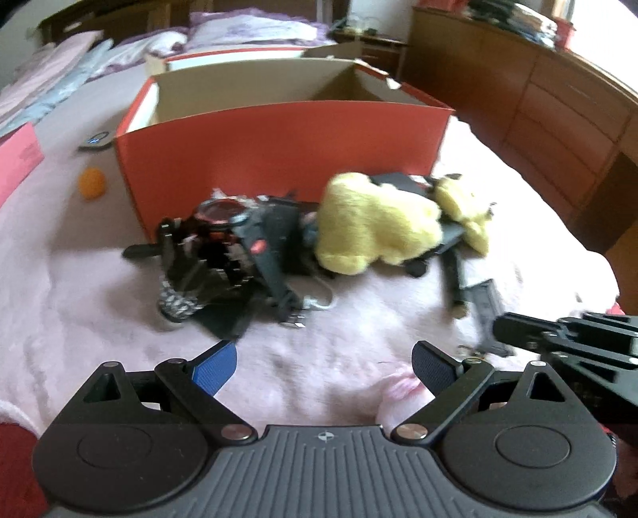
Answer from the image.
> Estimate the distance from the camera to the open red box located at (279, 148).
9.4 inches
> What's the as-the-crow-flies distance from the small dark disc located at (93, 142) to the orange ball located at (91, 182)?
7.9 inches
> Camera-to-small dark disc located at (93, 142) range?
15.0 inches
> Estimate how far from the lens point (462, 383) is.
3.2 inches
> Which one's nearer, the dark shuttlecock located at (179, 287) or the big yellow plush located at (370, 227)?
the dark shuttlecock
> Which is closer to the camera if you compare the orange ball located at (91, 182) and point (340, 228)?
point (340, 228)
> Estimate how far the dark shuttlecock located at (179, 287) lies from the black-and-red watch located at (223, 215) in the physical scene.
2.2 inches
